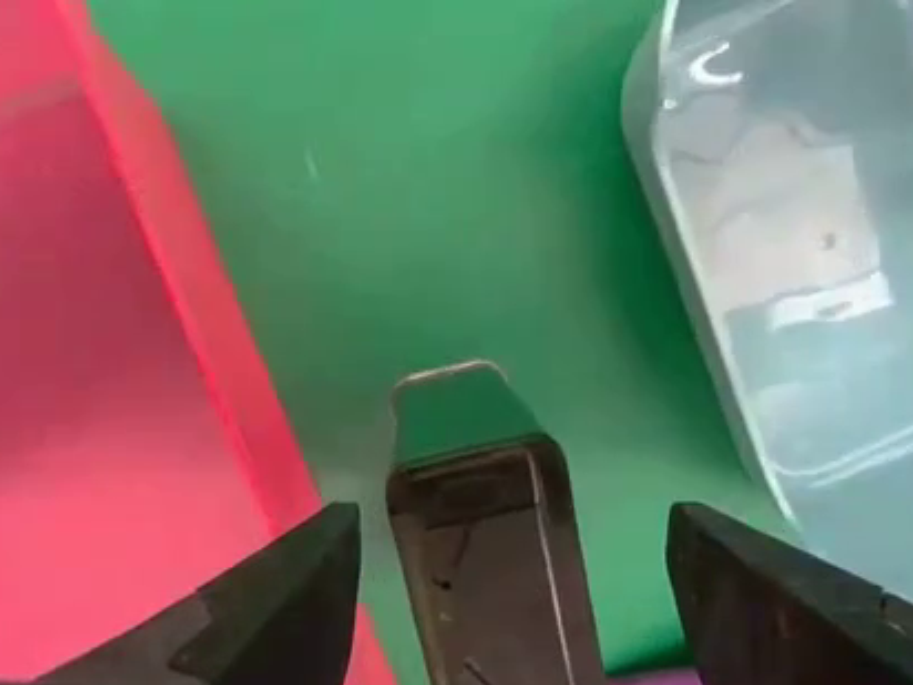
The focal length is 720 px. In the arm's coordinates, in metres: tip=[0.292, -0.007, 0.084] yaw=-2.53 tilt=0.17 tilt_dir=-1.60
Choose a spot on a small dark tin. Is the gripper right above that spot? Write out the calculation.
Small dark tin: at (490, 586)
Spot straight below the gripper: (510, 515)
Error right in the picture ~ -0.003 m
Error up in the picture ~ -0.013 m
Picture right, in the arm's axes = (cos(yaw), sin(yaw)) = (cos(-2.53), sin(-2.53)) = (-0.819, -0.574)
Picture up, in the arm's axes = (-sin(yaw), cos(yaw)) = (0.574, -0.819)
Move = error right * picture right + error up * picture up = -0.003 * (-0.819, -0.574) + (-0.013) * (0.574, -0.819) = (-0.005, 0.012) m
Target = tip + move = (0.292, -0.007) + (-0.005, 0.012) = (0.287, 0.005) m
Distance to move = sqrt((-0.005)**2 + 0.012**2) = 0.013 m
Lined up (within 0.02 m)? 0.013 < 0.02, so yes
